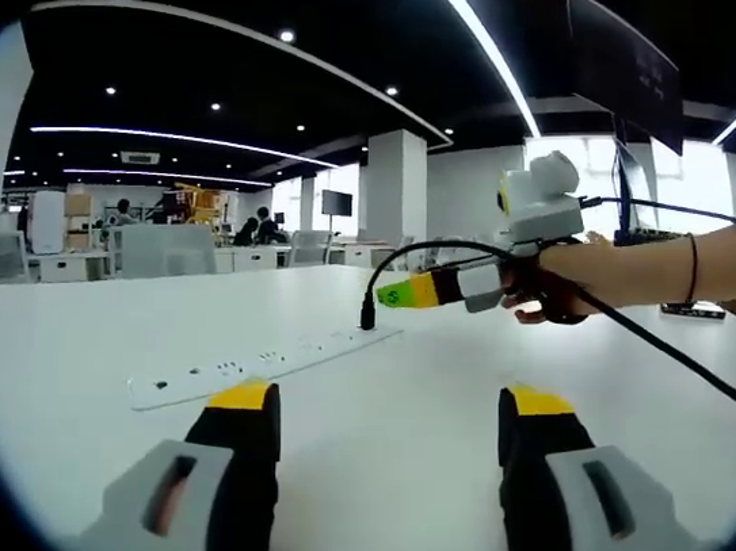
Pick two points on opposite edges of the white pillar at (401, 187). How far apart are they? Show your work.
Physical size ≈ 98.6 cm
Edges: (366, 187), (426, 187)
Apparent size = 426 − 366 = 60 px
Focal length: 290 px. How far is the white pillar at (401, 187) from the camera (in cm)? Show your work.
Distance = focal length × physical size / apparent size = 290 × 98.6 / 60 = 476.6 cm
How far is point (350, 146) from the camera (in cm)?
530.5
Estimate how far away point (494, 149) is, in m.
4.854
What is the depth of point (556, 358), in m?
0.236
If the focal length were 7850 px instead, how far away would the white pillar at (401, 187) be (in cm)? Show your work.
Distance = focal length × physical size / apparent size = 7850 × 98.6 / 60 = 12900.2 cm
